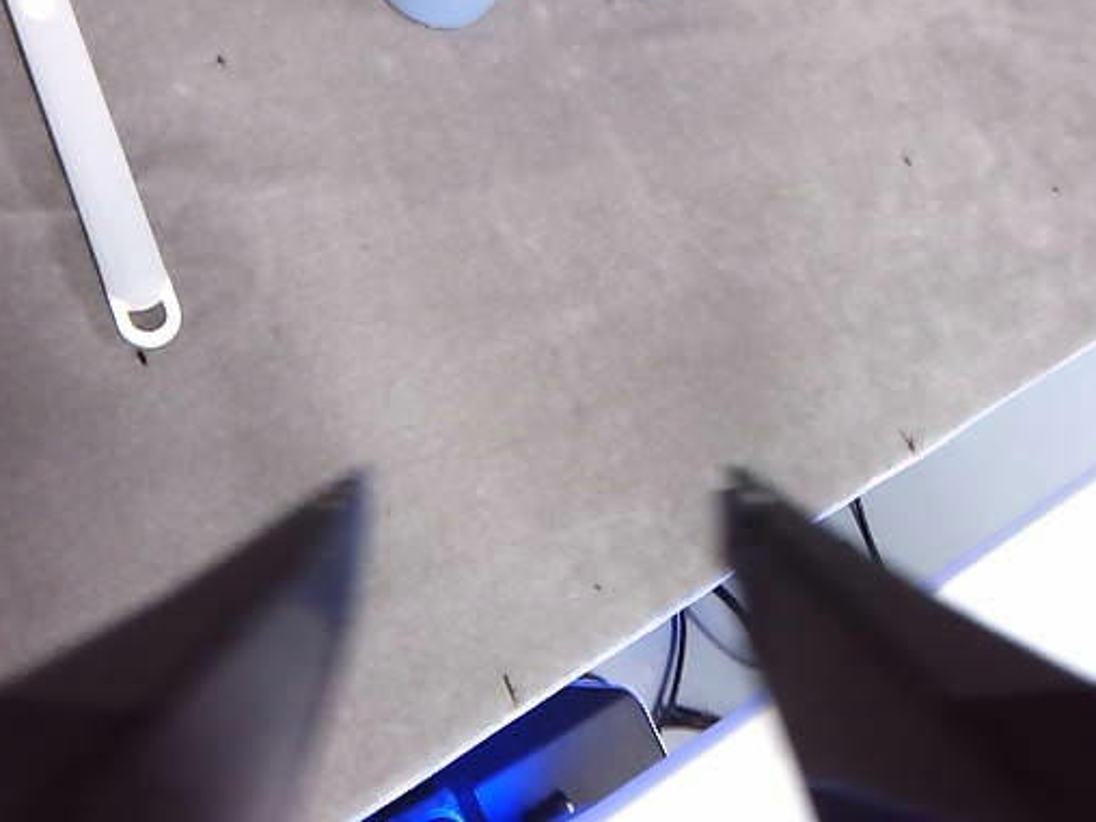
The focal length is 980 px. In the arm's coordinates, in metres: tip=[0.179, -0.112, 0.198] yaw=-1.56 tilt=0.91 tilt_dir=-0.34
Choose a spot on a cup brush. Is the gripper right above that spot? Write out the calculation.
Cup brush: at (65, 111)
Spot straight below the gripper: (285, 679)
Gap right in the picture ≈ -0.092 m
Gap up in the picture ≈ 0.167 m
Picture right, in the arm's axes = (cos(yaw), sin(yaw)) = (cos(-1.56), sin(-1.56)) = (0.011, -1.000)
Picture up, in the arm's axes = (-sin(yaw), cos(yaw)) = (1.000, 0.011)
Move = gap right · picture right + gap up · picture up = -0.092 · (0.011, -1.000) + 0.167 · (1.000, 0.011) = (0.166, 0.094) m
Target = tip + move = (0.179, -0.112) + (0.166, 0.094) = (0.345, -0.018) m
Distance to move = √(0.166² + 0.094²) = 0.191 m
Lined up (within 0.02 m)? 0.191 ≥ 0.02, so no
